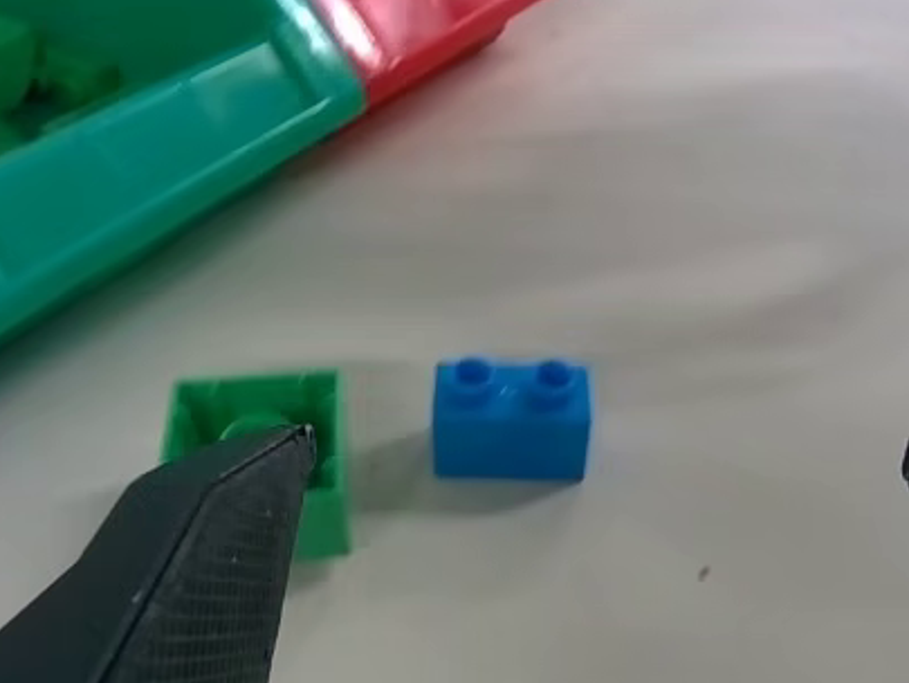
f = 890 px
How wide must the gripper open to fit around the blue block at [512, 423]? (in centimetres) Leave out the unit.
3
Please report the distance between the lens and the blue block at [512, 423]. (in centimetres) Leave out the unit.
17
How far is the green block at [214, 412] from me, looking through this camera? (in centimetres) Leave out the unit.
17
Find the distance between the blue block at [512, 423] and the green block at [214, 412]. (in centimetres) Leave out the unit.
6
